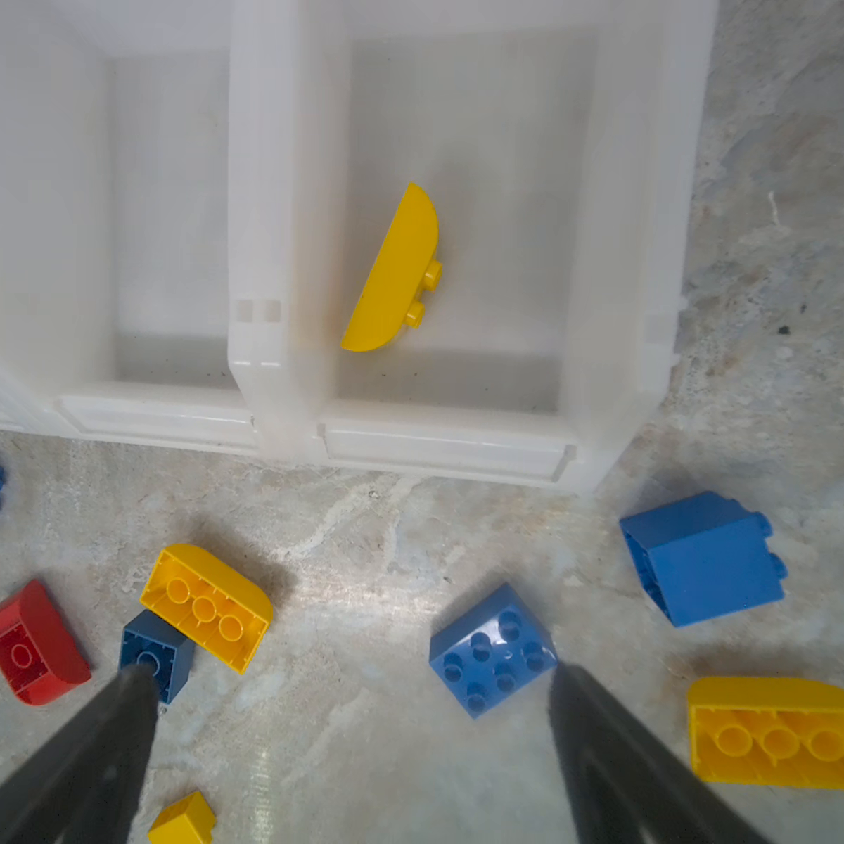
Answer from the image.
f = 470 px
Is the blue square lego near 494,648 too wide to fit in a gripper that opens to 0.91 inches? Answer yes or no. yes
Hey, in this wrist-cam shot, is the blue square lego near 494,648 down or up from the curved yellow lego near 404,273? down
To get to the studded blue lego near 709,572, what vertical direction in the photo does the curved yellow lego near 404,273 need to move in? down
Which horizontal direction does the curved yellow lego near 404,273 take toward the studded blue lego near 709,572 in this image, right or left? right
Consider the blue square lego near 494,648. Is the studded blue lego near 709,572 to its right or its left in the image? right
